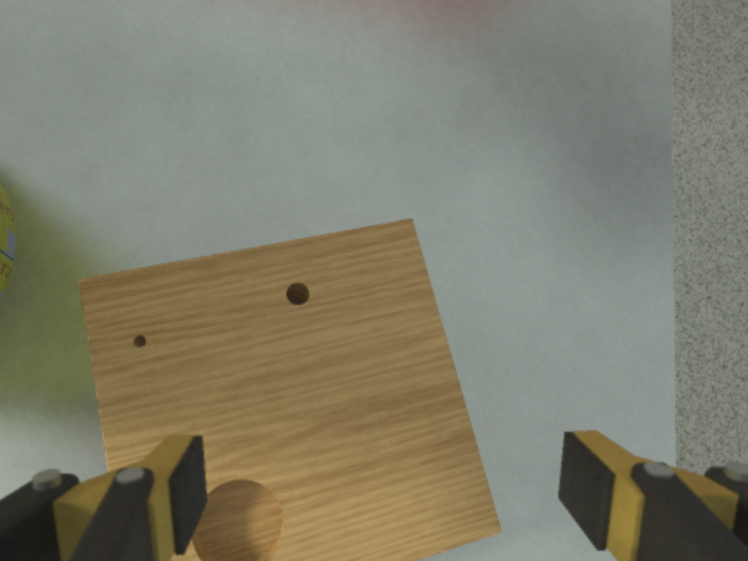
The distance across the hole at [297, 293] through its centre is 9 millimeters.
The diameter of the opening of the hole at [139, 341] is 4 millimeters.
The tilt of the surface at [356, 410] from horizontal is 0°.
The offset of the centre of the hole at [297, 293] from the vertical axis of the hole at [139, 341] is 58 millimeters.
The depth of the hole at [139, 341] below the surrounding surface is 6 millimeters.
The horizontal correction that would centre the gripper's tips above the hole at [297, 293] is 57 millimeters.
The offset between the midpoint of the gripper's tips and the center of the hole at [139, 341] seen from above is 79 millimeters.
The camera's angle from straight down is 20°.
